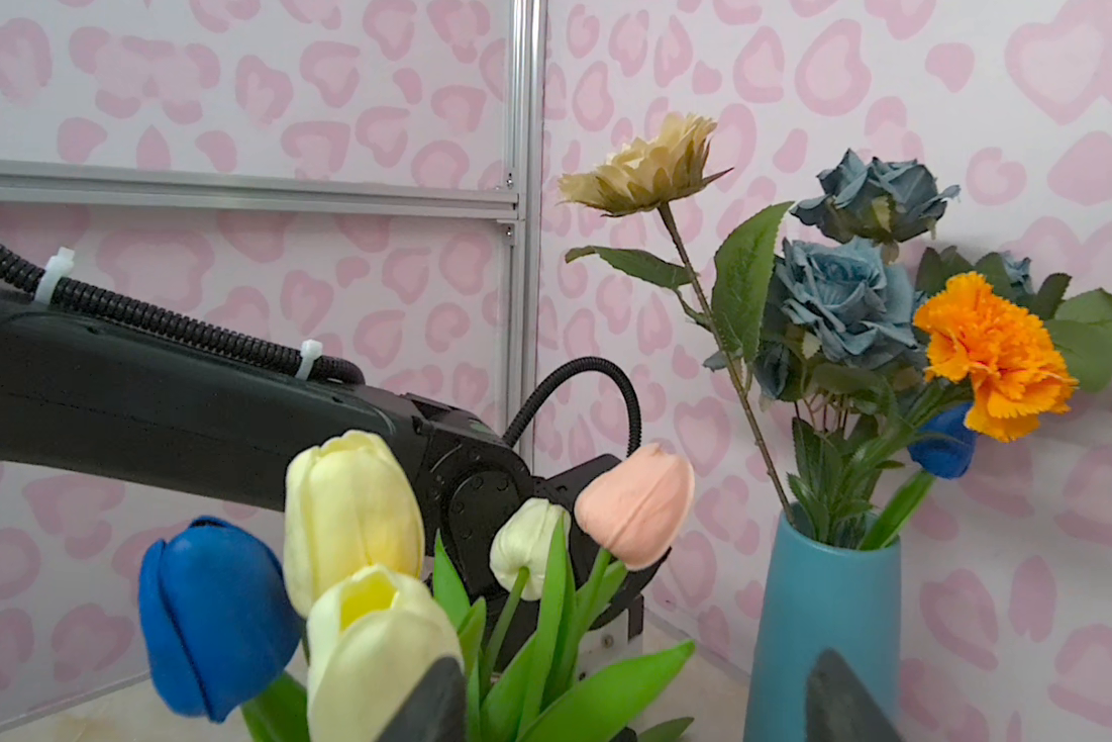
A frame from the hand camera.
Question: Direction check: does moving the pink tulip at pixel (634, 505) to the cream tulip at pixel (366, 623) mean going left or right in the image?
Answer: left

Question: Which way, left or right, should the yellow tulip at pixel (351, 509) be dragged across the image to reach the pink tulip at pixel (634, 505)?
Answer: right

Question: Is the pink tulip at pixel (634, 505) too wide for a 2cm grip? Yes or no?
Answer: yes

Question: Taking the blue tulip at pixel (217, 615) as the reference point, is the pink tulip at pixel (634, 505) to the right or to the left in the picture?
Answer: right

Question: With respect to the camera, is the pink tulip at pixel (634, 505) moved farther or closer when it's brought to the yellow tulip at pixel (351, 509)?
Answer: closer

